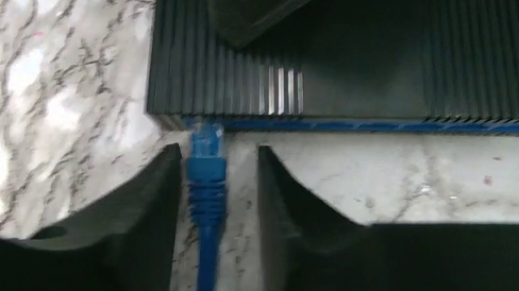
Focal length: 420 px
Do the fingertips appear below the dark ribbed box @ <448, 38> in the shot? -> Yes
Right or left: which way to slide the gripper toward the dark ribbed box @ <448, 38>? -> Right
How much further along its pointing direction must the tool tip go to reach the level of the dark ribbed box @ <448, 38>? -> Approximately 0.7 inches
